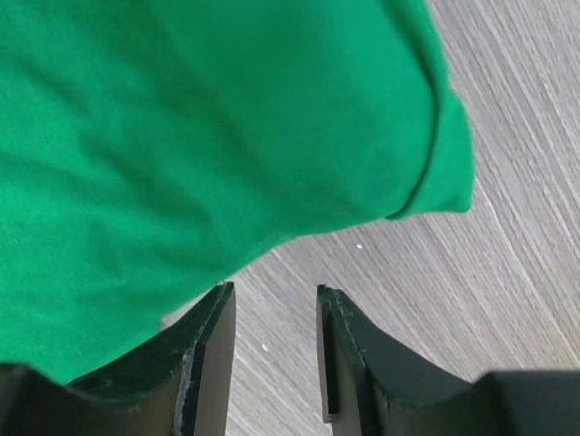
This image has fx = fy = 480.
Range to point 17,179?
Roughly 14.8 cm.
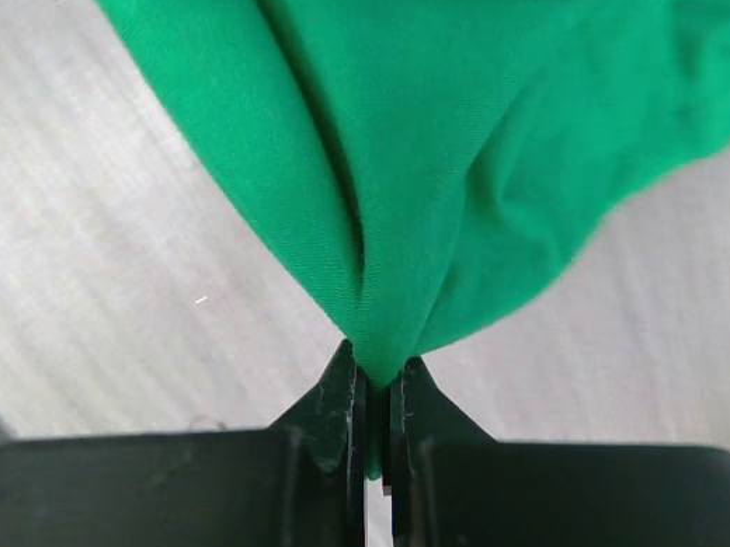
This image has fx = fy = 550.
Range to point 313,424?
Roughly 8.7 cm.
